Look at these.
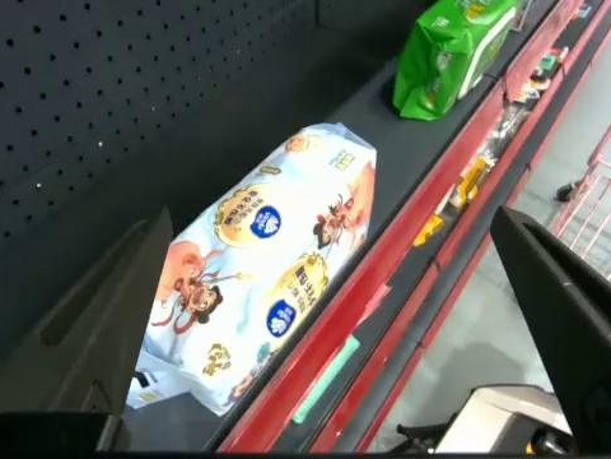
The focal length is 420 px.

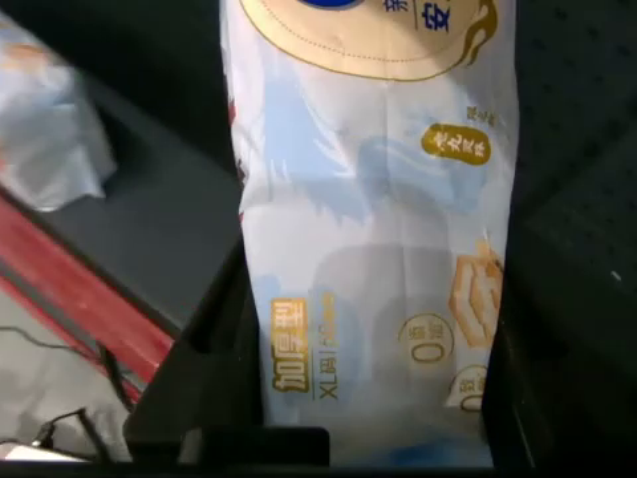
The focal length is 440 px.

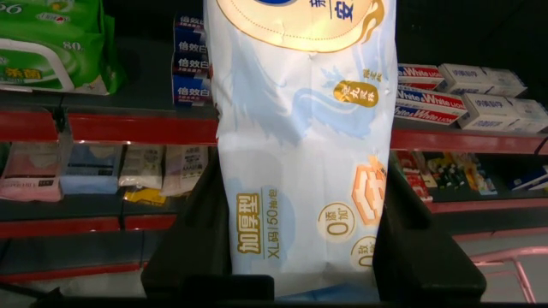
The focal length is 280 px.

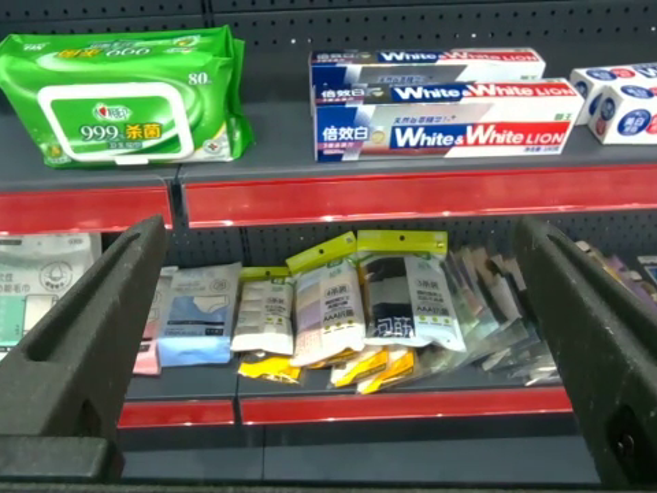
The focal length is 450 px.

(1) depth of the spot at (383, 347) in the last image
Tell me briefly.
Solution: Looks like 0.678 m.
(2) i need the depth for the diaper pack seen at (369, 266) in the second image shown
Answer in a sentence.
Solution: Its depth is about 0.081 m.
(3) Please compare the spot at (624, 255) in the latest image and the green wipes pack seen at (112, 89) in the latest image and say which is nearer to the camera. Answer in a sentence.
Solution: I'd say the green wipes pack seen at (112, 89) in the latest image.
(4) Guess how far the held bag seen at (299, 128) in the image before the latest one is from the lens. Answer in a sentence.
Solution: It's 0.079 m away.
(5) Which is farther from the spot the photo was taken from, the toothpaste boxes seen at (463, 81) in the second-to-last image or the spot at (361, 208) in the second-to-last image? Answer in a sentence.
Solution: The toothpaste boxes seen at (463, 81) in the second-to-last image is more distant.
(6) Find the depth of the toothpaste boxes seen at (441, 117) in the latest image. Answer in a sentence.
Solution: Its depth is about 0.394 m.
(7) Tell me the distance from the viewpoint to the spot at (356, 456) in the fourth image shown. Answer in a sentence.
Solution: The camera is 0.954 m from the spot at (356, 456) in the fourth image shown.
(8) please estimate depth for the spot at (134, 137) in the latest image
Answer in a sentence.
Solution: The camera is 0.383 m from the spot at (134, 137) in the latest image.
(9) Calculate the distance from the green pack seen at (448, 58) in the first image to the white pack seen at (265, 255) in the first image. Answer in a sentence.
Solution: That's roughly 0.315 m.
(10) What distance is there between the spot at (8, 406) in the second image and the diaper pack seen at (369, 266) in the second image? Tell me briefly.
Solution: Roughly 1.300 m.
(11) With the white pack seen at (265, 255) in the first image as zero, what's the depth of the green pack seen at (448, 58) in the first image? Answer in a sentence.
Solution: It's 0.172 m deeper.
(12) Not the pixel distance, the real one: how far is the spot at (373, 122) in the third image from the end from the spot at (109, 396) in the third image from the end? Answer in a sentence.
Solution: That's roughly 1.191 m.
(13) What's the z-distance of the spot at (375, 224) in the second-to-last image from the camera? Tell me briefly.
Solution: Around 0.085 m.
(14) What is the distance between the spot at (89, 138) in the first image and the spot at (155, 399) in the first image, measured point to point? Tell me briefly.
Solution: About 0.284 m.
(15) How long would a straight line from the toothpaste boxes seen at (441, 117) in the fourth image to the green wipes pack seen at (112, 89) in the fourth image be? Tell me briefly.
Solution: Around 0.273 m, point to point.
